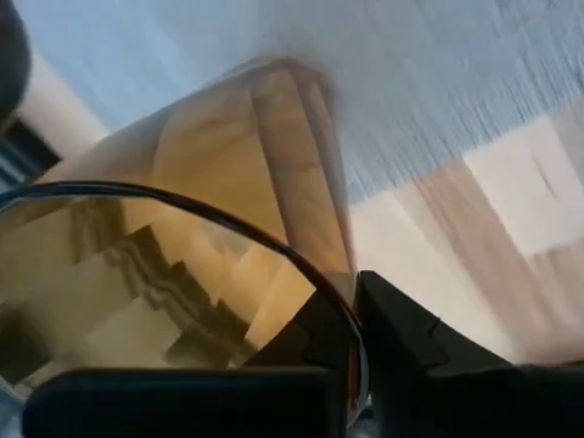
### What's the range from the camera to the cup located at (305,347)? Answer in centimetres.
6.4

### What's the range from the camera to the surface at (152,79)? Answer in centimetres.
23.0

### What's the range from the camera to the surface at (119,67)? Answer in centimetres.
23.3

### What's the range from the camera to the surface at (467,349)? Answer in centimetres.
6.2

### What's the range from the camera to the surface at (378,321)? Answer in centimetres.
7.8

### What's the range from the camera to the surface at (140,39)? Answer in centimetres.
21.9

